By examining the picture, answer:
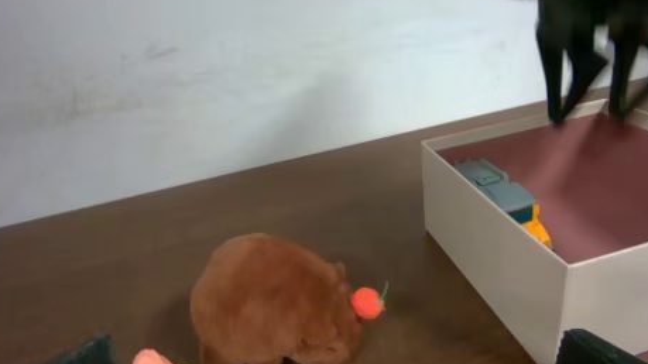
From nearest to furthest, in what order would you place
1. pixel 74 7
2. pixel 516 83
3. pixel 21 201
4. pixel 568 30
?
pixel 568 30 < pixel 74 7 < pixel 21 201 < pixel 516 83

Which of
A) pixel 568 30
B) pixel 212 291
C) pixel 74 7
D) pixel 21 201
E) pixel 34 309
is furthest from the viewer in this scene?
pixel 21 201

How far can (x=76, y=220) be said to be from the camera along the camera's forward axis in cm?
56.5

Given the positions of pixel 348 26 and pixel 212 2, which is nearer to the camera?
pixel 212 2

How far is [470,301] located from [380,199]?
180 millimetres

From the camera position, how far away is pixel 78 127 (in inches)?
21.89

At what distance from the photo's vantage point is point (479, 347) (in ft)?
1.002

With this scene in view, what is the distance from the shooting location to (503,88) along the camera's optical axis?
26.41 inches

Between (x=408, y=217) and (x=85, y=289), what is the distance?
0.319 m

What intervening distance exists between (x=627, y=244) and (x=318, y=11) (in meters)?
0.419

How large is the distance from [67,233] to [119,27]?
0.244 meters

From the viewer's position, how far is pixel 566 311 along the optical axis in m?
0.250

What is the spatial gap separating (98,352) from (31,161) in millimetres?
565

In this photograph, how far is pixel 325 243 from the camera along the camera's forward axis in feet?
1.463

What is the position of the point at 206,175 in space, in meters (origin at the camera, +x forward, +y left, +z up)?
(0.618, 0.155, 0.008)

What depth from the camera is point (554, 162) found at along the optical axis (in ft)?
1.428

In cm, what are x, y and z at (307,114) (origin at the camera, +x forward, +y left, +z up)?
(61.7, 2.2, 8.9)

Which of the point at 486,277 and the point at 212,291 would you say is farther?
the point at 486,277

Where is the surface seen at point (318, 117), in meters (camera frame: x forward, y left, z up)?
(0.623, 0.007, 0.086)

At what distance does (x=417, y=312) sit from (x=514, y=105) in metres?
0.463

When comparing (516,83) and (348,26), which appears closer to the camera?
(348,26)

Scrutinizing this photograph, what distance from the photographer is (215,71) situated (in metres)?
0.567

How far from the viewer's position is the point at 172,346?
353mm
